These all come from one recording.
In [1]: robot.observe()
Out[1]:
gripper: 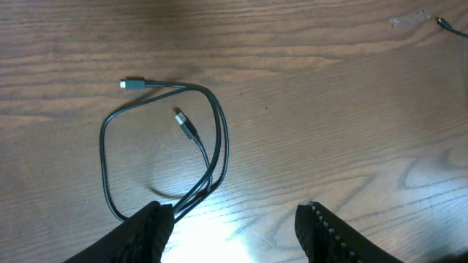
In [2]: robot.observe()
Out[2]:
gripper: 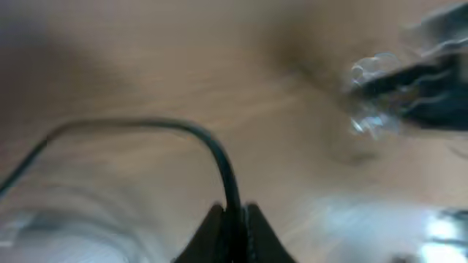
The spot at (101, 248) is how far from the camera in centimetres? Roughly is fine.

The spot at (101, 248) appears at a camera distance of 20 centimetres.

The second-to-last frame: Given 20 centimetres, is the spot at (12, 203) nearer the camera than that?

No

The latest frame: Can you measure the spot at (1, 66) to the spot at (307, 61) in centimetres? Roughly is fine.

The Euclidean distance from the spot at (1, 66) to the spot at (307, 61) measures 41 centimetres.

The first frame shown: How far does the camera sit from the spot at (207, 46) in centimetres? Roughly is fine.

The depth of the spot at (207, 46) is 29 centimetres.

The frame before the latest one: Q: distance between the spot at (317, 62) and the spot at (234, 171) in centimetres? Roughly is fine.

The distance from the spot at (317, 62) to the spot at (234, 171) is 19 centimetres.

